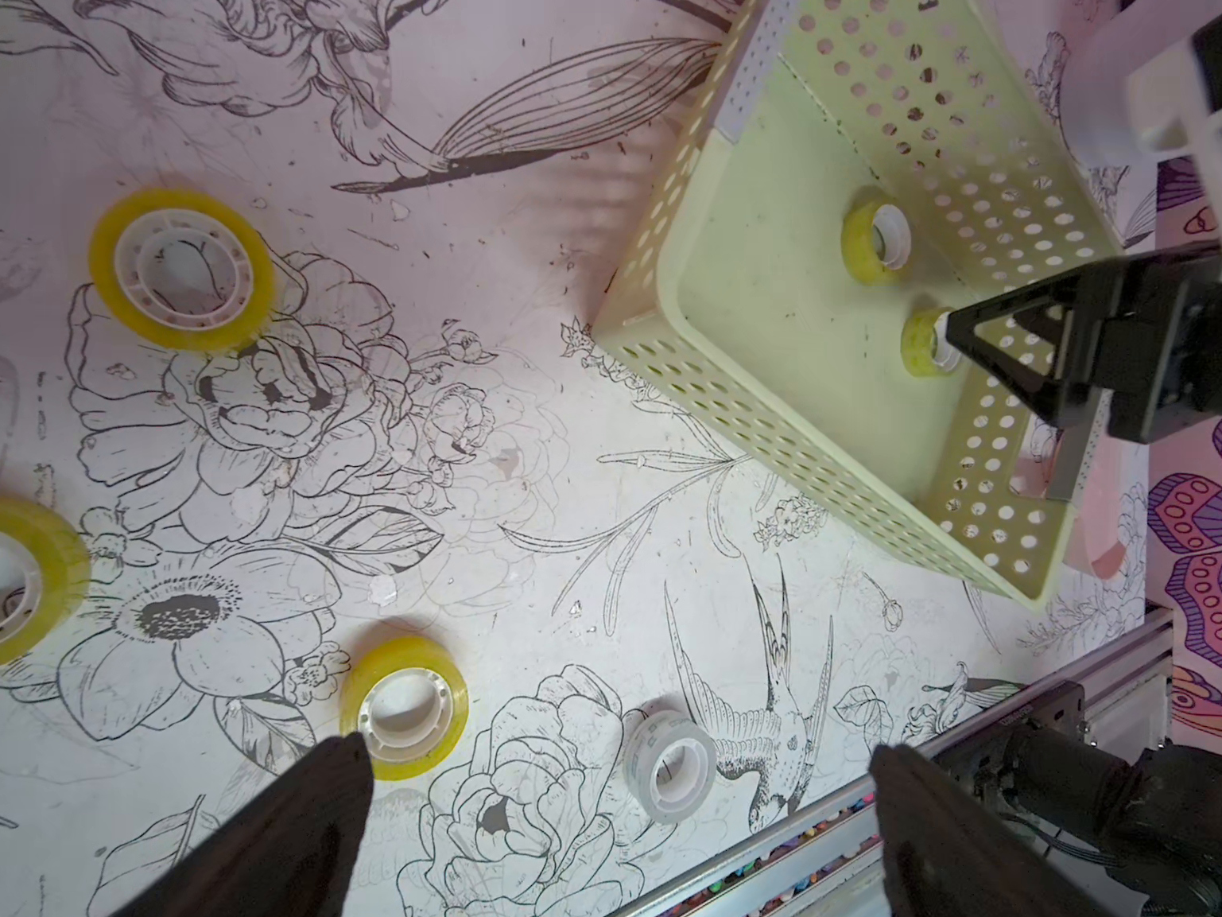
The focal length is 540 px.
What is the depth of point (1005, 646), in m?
0.428
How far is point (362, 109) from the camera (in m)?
0.207
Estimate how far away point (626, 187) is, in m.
0.257
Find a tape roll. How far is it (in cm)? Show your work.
Location: (404, 693)
Endpoints: (366, 654), (444, 758)
Size in pixels = √((444 − 366)² + (758 − 654)²) = 130 px
Actual size ≈ 5.0 cm
Depth = focal length × actual size / size in pixels = 540 × 5.0 / 130 = 20.8 cm
